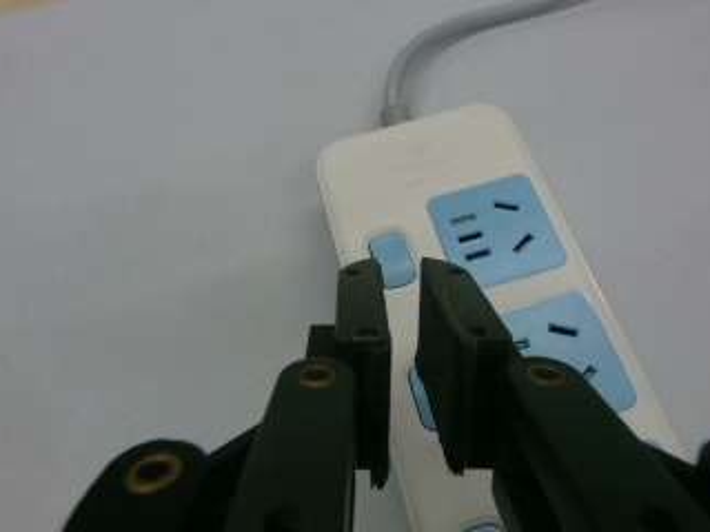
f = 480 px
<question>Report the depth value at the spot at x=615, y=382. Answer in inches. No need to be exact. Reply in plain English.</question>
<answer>From the viewpoint of this photo, the spot at x=615, y=382 is 5 inches away.</answer>
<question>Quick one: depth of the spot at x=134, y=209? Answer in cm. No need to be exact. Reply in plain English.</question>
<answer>Looking through the camera, the spot at x=134, y=209 is about 20 centimetres away.</answer>
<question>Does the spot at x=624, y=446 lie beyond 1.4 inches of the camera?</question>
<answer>yes</answer>
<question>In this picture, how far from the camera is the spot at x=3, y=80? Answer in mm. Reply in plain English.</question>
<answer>Looking through the camera, the spot at x=3, y=80 is about 242 millimetres away.</answer>
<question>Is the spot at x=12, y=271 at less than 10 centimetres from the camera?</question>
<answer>no</answer>
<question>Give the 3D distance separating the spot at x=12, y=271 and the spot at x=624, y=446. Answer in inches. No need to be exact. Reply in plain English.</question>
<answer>The 3D distance between the spot at x=12, y=271 and the spot at x=624, y=446 comes to 9 inches.</answer>
